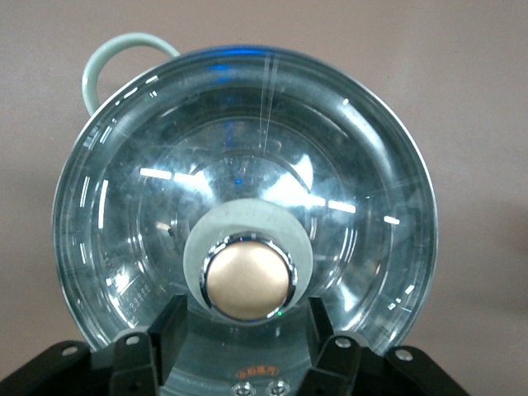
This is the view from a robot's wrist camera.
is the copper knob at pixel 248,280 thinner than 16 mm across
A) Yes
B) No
B
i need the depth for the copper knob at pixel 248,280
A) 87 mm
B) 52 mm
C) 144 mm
C
